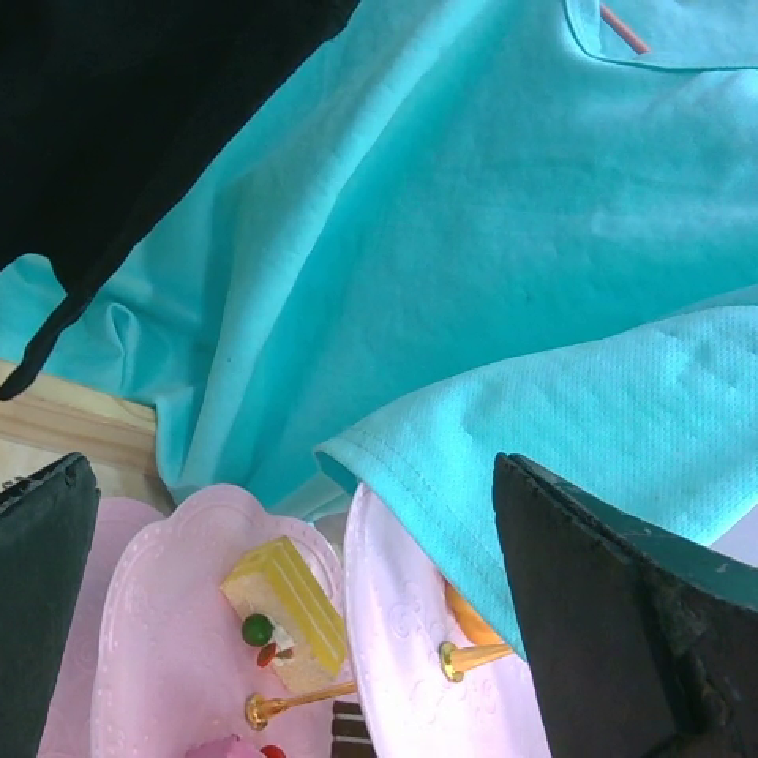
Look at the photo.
Q1. Say how far the tool tip is from the black garment at (56, 109). (in metres)
A1. 0.193

Q2. Where's the yellow cake at (269, 588) relative to the claw, left or right?
A2. left

Q3. How far do the arm's fingertips sit from the teal shirt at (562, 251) (metres)?
A3. 0.181

